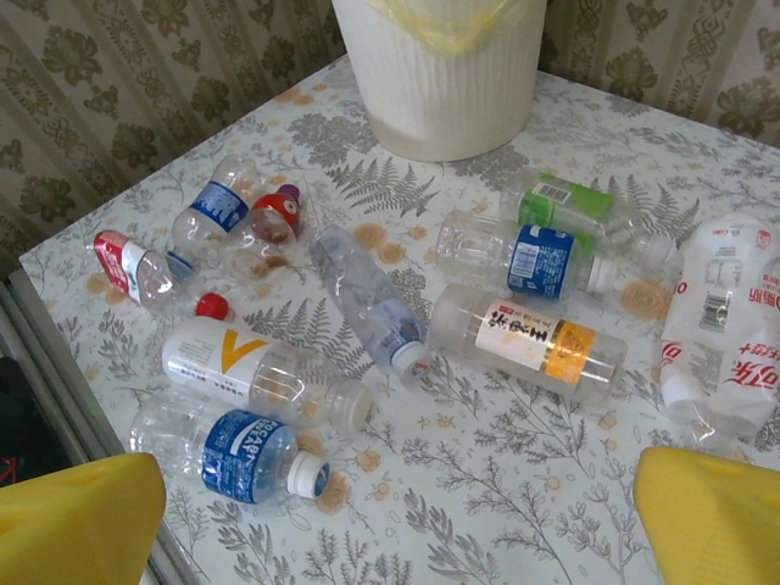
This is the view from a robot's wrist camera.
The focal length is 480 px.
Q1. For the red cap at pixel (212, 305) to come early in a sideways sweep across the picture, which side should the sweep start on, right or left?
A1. left

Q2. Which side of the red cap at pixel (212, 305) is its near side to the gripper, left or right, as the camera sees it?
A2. right

